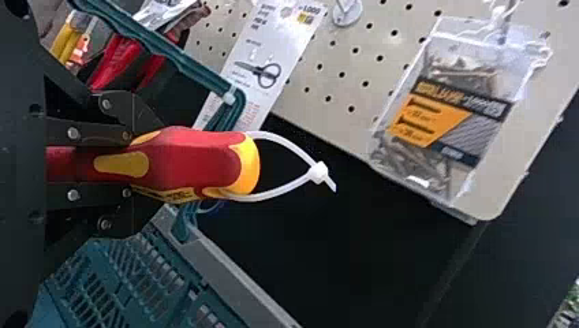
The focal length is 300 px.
The estimated depth of the grey-rimmed teal plastic basket @ column 228, row 267 from the camera is 20cm.
The estimated depth of point column 441, row 67 from the camera is 19cm.
Point column 477, row 164 appears at a camera distance of 16cm.
The vector from point column 477, row 164 to the grey-rimmed teal plastic basket @ column 228, row 267 has a length of 17cm.
